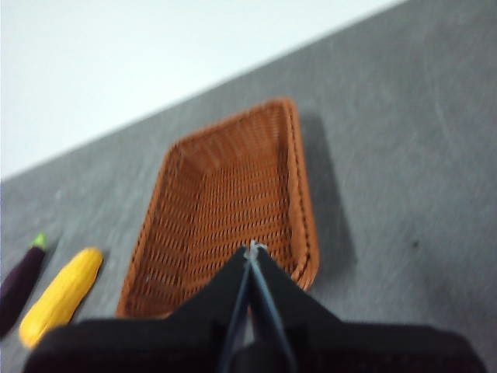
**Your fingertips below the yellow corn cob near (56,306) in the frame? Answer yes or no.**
No.

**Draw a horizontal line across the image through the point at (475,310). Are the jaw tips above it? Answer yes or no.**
Yes.

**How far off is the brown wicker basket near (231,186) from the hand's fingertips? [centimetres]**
Looks like 32.2 centimeters.

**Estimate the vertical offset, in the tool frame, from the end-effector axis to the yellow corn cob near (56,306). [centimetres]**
Approximately 21.4 centimeters down.

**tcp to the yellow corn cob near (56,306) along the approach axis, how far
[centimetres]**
22.4 centimeters ahead.

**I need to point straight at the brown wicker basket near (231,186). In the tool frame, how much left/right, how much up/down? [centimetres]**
It's 2.9 centimeters left and 9.3 centimeters down in the gripper's frame.

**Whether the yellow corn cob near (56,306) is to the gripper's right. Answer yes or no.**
no

